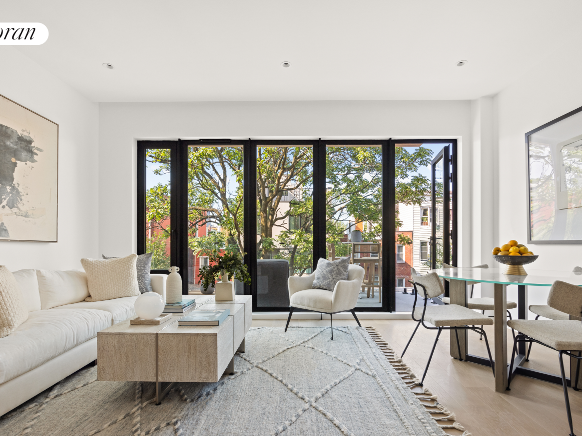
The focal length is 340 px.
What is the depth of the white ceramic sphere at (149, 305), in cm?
208.4
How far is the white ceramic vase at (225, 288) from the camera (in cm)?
283.6
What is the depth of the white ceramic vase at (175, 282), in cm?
256.2
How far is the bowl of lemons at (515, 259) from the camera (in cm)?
254.5
